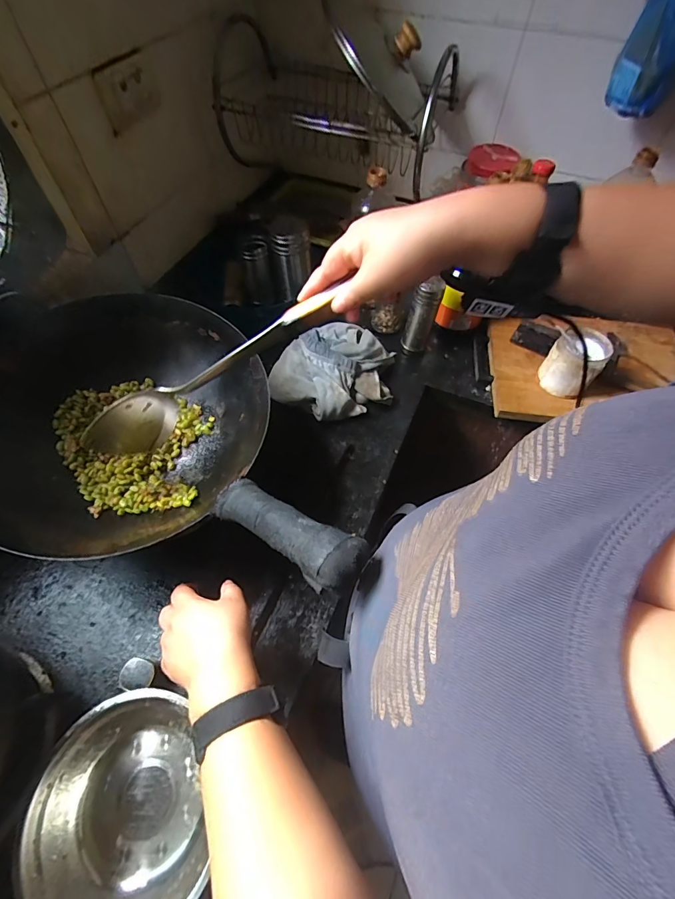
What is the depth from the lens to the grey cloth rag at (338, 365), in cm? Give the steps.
Edge pixels: (274, 363), (392, 363)
True size across the view ~ 21.6 cm
Size in the image = 392 - 274 = 118 px
Focal length ~ 390 px
Depth = focal length * true size / size in the image = 390 * 21.6 / 118 = 71.4 cm
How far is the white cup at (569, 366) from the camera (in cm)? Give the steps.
Edge pixels: (595, 330), (553, 396)
True size across the view ~ 14.0 cm
Size in the image = sqrt((595 - 553)**2 + (396 - 330)**2) = 78 px
Depth = focal length * true size / size in the image = 390 * 14.0 / 78 = 70.0 cm
